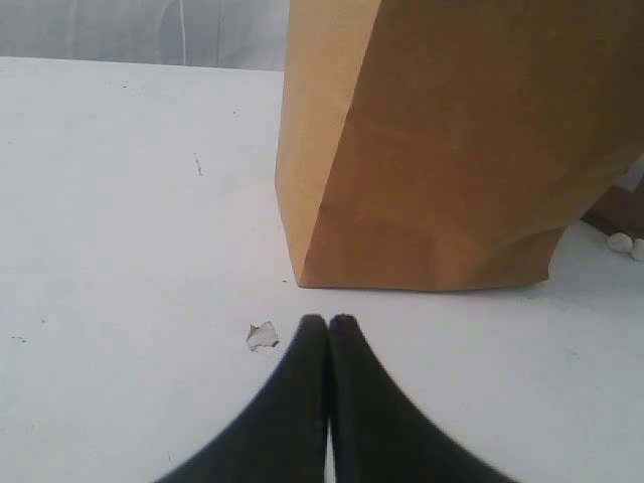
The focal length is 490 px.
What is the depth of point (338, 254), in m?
0.36
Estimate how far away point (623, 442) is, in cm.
30.9
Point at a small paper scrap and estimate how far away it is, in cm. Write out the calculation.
Location: (263, 335)
Edge pixels: (246, 339), (277, 333)
Span in the image = sqrt((277 - 246)^2 + (339 - 333)^2) = 32 px
Actual span ≈ 2.1 cm
Distance from the camera = focal length * actual span / span in the image = 490 * 2.1 / 32 = 32.2 cm
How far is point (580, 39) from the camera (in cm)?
27.7
